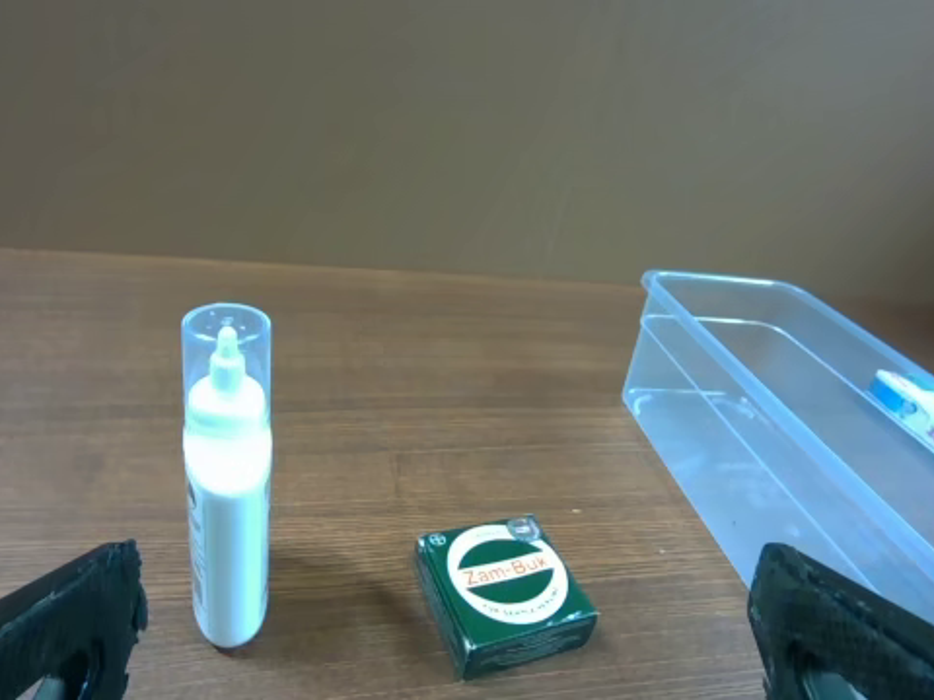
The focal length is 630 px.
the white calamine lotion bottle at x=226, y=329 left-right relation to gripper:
left
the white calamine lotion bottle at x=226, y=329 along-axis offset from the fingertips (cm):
12
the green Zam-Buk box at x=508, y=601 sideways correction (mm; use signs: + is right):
25
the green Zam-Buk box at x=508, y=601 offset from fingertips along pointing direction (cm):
13
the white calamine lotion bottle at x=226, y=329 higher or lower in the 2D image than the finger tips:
higher
